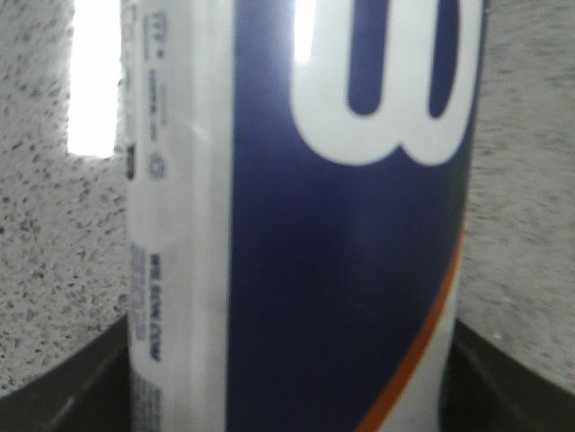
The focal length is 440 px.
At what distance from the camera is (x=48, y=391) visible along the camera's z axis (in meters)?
0.065

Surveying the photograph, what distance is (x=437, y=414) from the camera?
0.066 m

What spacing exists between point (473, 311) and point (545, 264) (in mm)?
36

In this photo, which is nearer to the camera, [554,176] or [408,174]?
[408,174]

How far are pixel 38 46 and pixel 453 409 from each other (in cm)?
14.6

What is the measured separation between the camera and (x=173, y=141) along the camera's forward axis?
0.209 feet

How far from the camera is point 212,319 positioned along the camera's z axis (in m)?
0.066

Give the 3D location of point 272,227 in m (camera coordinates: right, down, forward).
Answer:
(-0.002, 0.003, 0.063)

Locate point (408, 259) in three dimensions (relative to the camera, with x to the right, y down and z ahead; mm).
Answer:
(20, 9, 73)

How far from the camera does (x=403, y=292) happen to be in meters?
0.074

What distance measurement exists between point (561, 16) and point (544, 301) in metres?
0.114

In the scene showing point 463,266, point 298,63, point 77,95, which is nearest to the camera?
point 298,63

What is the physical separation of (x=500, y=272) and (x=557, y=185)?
0.041 meters

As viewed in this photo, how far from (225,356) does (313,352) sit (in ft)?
0.044

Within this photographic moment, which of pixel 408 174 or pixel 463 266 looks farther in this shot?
pixel 463 266

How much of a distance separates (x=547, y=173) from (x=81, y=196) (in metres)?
0.175

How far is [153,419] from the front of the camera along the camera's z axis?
0.206 feet

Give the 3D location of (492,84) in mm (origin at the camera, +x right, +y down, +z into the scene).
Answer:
(78, -45, 167)

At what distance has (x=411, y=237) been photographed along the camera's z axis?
7.2 cm

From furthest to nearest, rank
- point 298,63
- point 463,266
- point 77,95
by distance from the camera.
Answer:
point 463,266
point 77,95
point 298,63

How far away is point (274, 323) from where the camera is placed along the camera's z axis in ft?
0.216

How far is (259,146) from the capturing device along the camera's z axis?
61mm

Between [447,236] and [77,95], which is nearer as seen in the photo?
[447,236]
